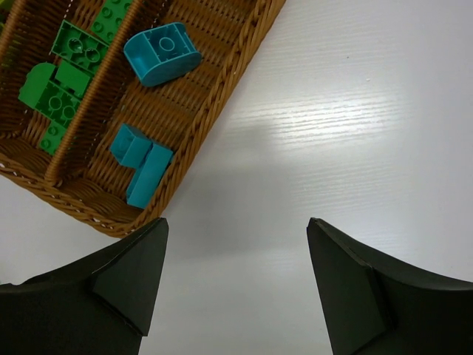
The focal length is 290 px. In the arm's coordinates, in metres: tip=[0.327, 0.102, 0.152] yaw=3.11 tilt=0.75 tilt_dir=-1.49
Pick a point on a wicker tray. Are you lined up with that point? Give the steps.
Wicker tray: pixel (83, 181)
Spot straight below the gripper: (253, 183)
Error right in the image ≈ -0.179 m
Error up in the image ≈ 0.004 m
Image right, in the arm's axes = (cos(yaw), sin(yaw)) = (cos(3.11), sin(3.11)) = (-1.000, 0.032)
Image up, in the arm's axes = (-sin(yaw), cos(yaw)) = (-0.032, -1.000)
Move = error right · image right + error up · image up = -0.179 · (-1.000, 0.032) + 0.004 · (-0.032, -1.000) = (0.179, -0.010) m
Goal = tip + move = (0.327, 0.102) + (0.179, -0.010) = (0.506, 0.092) m
Distance to move = √(0.179² + (-0.010)²) = 0.179 m
Lined up (within 0.02 m)? 0.179 ≥ 0.02, so no
